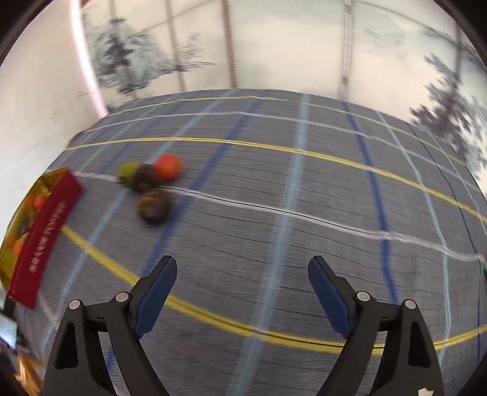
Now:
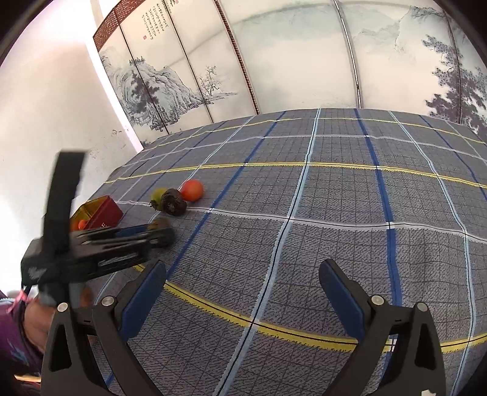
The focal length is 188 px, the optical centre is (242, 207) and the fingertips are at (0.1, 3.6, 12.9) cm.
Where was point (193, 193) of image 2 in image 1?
[169, 171]
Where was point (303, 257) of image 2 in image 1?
[305, 258]
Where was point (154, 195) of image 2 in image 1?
[122, 170]
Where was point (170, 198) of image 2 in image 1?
[144, 175]
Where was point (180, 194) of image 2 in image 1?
[154, 171]
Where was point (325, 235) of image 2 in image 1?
[325, 236]
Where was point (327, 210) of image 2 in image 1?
[325, 207]
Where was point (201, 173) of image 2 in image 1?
[176, 146]
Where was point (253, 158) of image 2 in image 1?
[238, 136]
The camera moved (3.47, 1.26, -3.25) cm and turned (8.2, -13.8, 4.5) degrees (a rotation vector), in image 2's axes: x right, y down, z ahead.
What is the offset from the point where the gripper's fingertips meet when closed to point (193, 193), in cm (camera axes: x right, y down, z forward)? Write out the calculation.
Same point in image 1: (169, 171)
Lens distortion: too large to triangulate
Depth by eye ≈ 25.8 cm
Right of the camera ≈ -7.0 cm
Down from the camera ≈ -1.9 cm
Offset = (right, down, depth) - fingertips = (-7.0, -1.9, 25.8) - (0.1, 3.6, 12.9) = (-7.1, -5.5, 12.9) cm
Between the fingers? no
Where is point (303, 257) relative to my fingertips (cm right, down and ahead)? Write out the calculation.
Same point in image 1: (305, 258)
Lens distortion: small
Corrected for the turn = (305, 258) rotated by (-8.2, 13.8, -4.5) degrees = (372, 289)
Shift in x = 372 - 303 = 69 px
Pixels from centre = 372 - 242 = 130 px
Depth = (focal length × move right - pixels from centre × move ahead) / shift = (188 × 3.47 - 130 × (-3.25)) / 69 = (652.36 - (-422.5)) / 69 = 1074.86 / 69 = 15.6 cm
Right of the camera ≈ 5.3 cm
Down from the camera ≈ 4.4 cm
Offset = (right, down, depth) - fingertips = (5.3, 4.4, 15.6) - (0.1, 3.6, 12.9) = (5.2, 0.8, 2.7) cm
Between the fingers? no
